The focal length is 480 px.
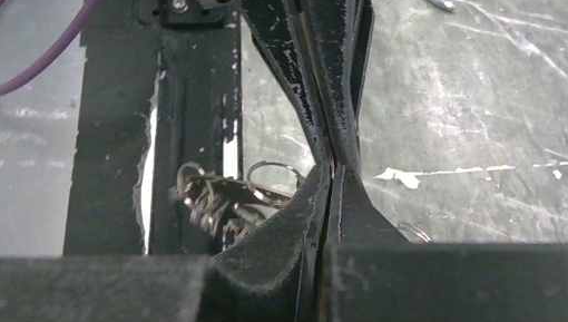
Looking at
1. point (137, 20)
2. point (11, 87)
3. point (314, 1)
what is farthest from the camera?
point (137, 20)

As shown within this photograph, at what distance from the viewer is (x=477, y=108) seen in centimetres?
39.3

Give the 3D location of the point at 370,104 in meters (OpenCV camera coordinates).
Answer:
(0.072, -0.047, 0.395)

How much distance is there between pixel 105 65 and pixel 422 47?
26.5 centimetres

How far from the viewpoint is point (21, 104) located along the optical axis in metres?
0.395

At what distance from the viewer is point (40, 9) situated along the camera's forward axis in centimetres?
42.1

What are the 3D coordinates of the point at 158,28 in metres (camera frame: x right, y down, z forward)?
(-0.103, -0.111, 0.414)

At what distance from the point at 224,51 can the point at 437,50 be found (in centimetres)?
18.5

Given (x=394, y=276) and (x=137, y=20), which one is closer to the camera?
(x=394, y=276)

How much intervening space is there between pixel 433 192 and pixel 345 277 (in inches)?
14.04

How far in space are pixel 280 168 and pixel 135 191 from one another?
0.105 meters

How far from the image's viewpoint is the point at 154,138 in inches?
15.10

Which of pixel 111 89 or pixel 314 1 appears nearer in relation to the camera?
pixel 314 1

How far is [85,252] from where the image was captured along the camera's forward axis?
0.357 meters

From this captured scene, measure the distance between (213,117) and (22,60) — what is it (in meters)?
0.157

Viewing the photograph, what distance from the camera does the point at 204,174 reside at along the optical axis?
1.233 feet

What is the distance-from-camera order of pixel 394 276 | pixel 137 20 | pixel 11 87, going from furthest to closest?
pixel 137 20 → pixel 11 87 → pixel 394 276

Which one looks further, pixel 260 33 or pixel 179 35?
pixel 179 35

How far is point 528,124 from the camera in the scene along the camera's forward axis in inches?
15.25

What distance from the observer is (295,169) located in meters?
0.378

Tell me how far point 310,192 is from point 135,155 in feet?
0.930

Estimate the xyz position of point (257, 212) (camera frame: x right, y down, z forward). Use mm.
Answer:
(-18, 37, 366)

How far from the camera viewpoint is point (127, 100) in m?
0.393
